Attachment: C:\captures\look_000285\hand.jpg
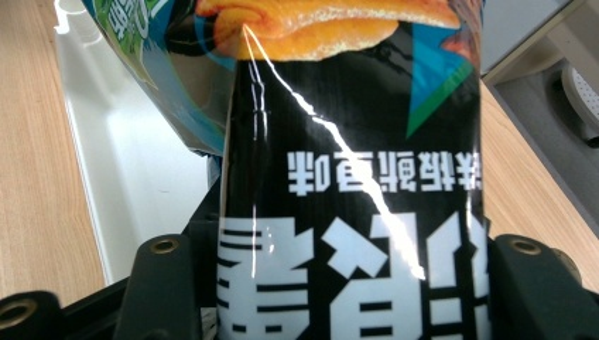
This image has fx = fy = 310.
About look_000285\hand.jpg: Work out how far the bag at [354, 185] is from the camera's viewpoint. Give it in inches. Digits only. 2.4
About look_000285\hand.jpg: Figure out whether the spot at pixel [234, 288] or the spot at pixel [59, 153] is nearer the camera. spot at pixel [234, 288]
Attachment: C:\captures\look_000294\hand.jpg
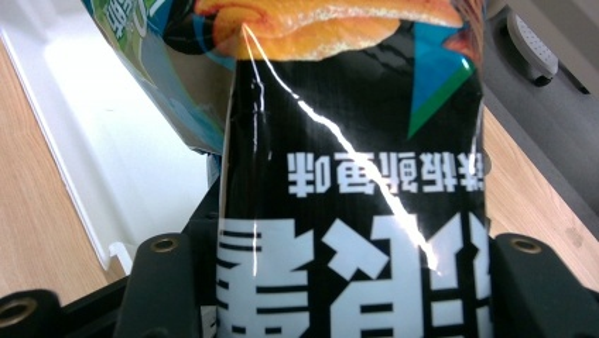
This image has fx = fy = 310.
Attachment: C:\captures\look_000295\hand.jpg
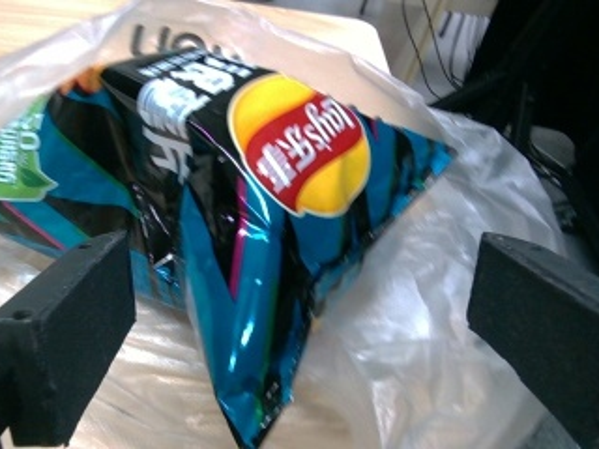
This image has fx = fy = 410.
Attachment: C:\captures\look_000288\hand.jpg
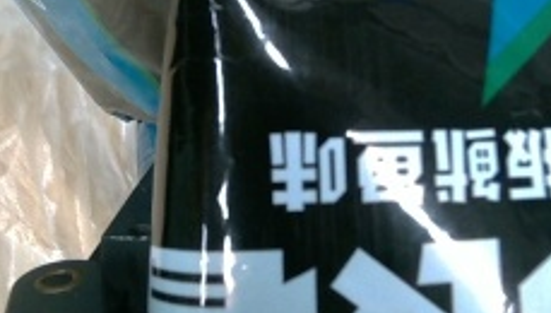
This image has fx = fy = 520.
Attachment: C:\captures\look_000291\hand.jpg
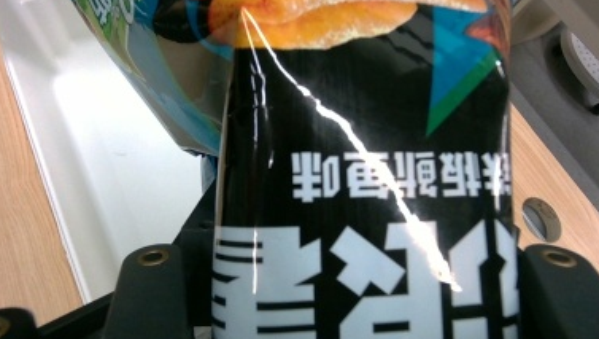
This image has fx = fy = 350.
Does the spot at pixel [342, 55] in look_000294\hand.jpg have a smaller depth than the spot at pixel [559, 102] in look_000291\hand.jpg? yes
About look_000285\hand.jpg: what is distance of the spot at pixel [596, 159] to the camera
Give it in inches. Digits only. 57.8
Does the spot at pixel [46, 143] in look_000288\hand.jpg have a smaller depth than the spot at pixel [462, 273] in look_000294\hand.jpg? no
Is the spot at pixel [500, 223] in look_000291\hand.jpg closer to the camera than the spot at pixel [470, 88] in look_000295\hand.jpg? yes
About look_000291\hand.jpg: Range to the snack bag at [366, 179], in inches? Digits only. 2.4
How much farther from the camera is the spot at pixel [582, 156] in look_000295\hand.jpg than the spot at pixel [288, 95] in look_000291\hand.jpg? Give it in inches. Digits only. 41.0
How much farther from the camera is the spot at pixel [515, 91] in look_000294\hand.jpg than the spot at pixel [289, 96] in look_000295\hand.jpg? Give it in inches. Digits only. 54.4
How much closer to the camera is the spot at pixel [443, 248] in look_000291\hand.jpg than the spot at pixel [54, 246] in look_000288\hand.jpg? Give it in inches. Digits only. 5.5
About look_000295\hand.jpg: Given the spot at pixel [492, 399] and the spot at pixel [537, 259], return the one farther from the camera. spot at pixel [492, 399]
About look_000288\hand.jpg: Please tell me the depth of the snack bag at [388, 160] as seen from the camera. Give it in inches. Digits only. 2.4
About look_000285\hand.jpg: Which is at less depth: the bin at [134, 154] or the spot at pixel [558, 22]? bin at [134, 154]
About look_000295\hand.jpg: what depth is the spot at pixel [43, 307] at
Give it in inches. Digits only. 2.4
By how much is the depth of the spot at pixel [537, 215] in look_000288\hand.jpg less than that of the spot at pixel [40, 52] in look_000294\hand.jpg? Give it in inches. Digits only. 8.3
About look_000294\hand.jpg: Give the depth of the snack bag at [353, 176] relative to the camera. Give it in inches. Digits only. 2.4
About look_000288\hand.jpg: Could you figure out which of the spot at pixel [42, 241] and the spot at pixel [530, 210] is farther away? spot at pixel [42, 241]
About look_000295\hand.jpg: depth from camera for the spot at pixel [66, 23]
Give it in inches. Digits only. 14.6
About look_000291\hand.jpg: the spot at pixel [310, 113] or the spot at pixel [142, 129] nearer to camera spot at pixel [310, 113]
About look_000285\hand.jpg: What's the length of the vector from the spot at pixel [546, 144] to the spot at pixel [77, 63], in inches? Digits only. 69.6
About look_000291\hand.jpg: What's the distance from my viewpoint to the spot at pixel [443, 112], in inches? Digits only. 2.5
